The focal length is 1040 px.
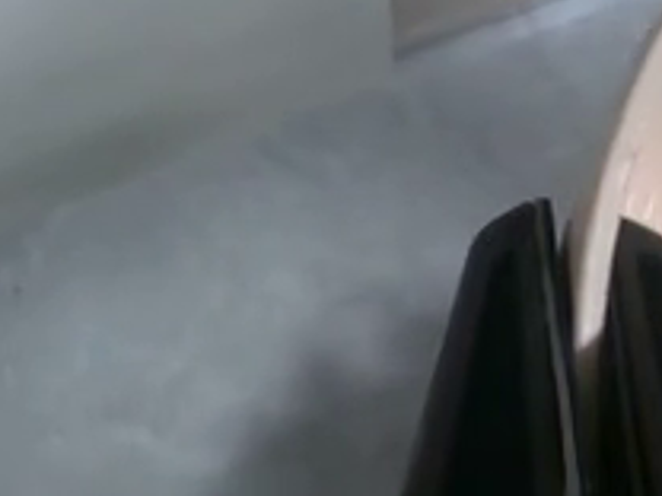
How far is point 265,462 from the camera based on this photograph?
2.434 feet

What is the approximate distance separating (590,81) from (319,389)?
30.6cm

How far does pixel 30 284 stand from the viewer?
771 mm

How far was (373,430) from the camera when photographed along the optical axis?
0.74 m

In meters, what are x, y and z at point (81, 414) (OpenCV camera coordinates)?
(-0.170, 0.117, 0.754)

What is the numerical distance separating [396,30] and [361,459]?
298 mm

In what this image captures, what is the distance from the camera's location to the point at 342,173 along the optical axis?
772mm

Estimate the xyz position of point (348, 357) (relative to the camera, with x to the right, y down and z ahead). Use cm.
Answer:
(1.5, 7.9, 75.0)

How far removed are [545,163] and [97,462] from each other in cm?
38.4

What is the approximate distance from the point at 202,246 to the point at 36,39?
1.082ft

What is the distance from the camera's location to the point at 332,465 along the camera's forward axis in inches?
29.08

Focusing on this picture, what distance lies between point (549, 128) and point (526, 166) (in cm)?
3.4

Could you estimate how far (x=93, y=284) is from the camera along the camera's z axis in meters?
0.77

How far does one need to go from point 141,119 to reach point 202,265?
0.652 feet

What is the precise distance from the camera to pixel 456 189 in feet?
2.51

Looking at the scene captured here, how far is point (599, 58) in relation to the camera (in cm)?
77.6

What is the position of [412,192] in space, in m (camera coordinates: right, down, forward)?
(0.061, -0.041, 0.767)

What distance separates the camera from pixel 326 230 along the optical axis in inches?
30.15
